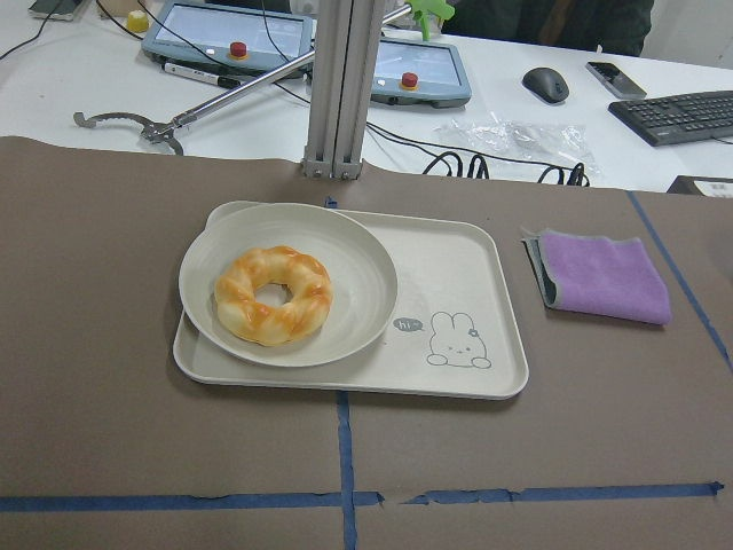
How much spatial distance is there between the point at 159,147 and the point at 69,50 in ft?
1.13

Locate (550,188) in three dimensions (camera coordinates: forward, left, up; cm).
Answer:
(69.9, -24.0, 11.7)

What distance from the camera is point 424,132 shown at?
0.94 m

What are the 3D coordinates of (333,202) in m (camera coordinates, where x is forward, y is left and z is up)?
(0.612, 0.038, 0.087)

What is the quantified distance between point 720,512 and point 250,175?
55.7 cm

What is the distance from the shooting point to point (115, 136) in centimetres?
80.6

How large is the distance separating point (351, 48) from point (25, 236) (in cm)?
36.3

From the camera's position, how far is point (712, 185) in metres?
0.86

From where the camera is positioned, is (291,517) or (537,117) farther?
(537,117)

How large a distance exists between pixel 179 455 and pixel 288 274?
0.18m

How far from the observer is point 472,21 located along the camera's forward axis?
1.31m

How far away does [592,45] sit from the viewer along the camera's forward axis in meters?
1.40

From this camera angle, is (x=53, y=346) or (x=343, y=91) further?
(x=343, y=91)

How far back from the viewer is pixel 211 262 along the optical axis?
50.1 cm

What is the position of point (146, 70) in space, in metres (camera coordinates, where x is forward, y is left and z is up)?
(0.946, 0.393, 0.369)

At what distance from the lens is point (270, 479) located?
390 mm

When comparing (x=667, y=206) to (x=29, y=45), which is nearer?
(x=667, y=206)

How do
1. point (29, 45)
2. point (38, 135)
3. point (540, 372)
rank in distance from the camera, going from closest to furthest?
point (540, 372) < point (38, 135) < point (29, 45)

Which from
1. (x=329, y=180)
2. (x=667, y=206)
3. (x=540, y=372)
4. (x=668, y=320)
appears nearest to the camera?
(x=540, y=372)

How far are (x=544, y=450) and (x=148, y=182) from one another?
0.48m

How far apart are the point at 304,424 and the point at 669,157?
0.92m

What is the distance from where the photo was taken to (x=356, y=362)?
46.5 cm

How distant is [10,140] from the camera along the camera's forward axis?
0.60 metres
